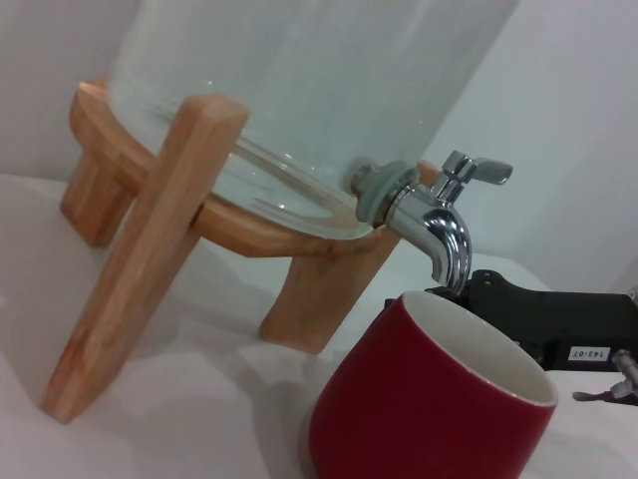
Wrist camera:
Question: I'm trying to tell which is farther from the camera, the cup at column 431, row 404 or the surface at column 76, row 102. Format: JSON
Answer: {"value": "surface at column 76, row 102"}

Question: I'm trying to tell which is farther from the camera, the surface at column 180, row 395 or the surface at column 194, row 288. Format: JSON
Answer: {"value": "surface at column 194, row 288"}

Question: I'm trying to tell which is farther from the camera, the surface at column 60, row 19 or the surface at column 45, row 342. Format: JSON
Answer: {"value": "surface at column 60, row 19"}

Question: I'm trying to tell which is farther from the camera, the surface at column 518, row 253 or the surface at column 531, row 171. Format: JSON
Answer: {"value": "surface at column 518, row 253"}

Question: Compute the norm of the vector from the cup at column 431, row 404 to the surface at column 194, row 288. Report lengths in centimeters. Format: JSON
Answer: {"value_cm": 19.4}

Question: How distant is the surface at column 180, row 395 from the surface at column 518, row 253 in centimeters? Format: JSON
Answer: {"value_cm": 72.1}

